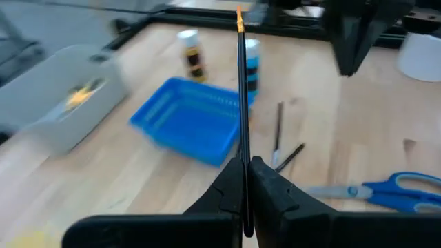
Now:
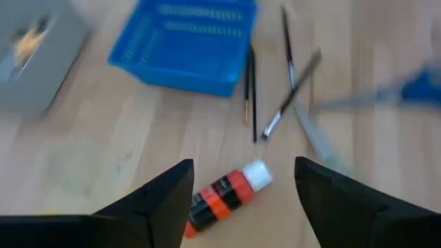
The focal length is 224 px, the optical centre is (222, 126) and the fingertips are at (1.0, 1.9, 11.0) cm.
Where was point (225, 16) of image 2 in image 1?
[228, 102]
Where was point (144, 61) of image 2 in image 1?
[158, 125]
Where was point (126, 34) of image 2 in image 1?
[149, 104]
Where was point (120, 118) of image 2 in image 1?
[125, 168]
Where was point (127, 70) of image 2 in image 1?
[143, 130]
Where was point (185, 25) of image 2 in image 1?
[198, 103]
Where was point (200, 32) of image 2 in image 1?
[207, 110]
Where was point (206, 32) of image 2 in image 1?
[213, 110]
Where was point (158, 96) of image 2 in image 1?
[162, 155]
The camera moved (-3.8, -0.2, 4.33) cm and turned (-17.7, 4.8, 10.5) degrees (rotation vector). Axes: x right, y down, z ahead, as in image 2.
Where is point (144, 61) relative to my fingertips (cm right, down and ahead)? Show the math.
In image 1: (158, 125)
Lens distortion: small, but the point shifts too little to triangulate reliably
Estimated depth ≈ 30.5 cm
Right of the camera = (x − centre x) × depth ÷ focal length = (144 − 222) × 30.5 ÷ 224 = -10.6 cm
Down from the camera = (y − centre y) × depth ÷ focal length = (61 − 126) × 30.5 ÷ 224 = -8.9 cm
From the fingertips = (right, down, depth) − fingertips = (-10.6, -8.9, 30.5) − (1.0, 1.9, 11.0) = (-11.6, -10.8, 19.5) cm
Between the fingers? no
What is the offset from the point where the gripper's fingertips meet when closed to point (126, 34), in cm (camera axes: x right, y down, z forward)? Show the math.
In image 1: (149, 104)
Lens distortion: small, but the point shifts too little to triangulate reliably
Estimated depth ≈ 26.9 cm
Right of the camera = (x − centre x) × depth ÷ focal length = (126 − 222) × 26.9 ÷ 224 = -11.5 cm
Down from the camera = (y − centre y) × depth ÷ focal length = (34 − 126) × 26.9 ÷ 224 = -11.0 cm
From the fingertips = (right, down, depth) − fingertips = (-11.5, -11.0, 26.9) − (1.0, 1.9, 11.0) = (-12.5, -12.9, 15.9) cm
Between the fingers? no
